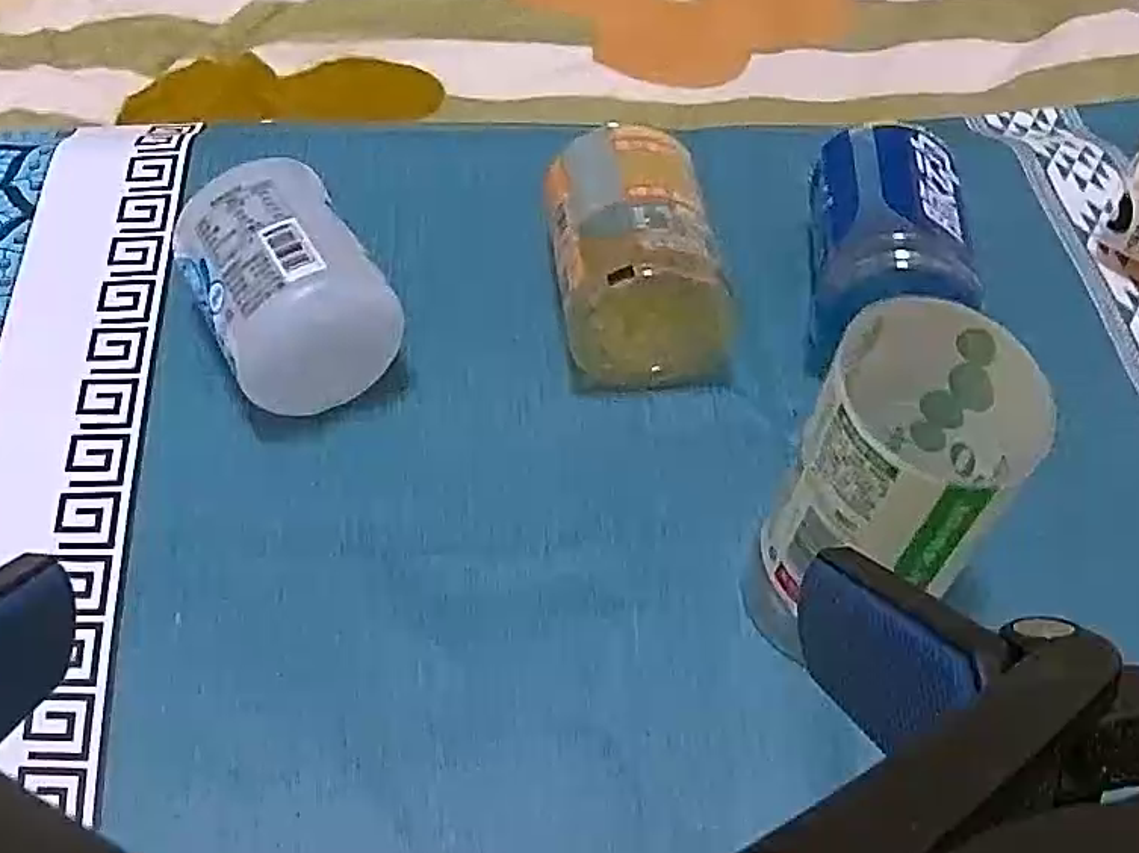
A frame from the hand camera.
After a horizontal mirror of the image, is the white cup at (x=294, y=288) found to the left or right of the yellow cup at (x=631, y=257)?
Answer: right
If this photo were placed immediately to the left of another photo, would the white cup at (x=294, y=288) be closer to the join than to this photo's outer edge?
Answer: no
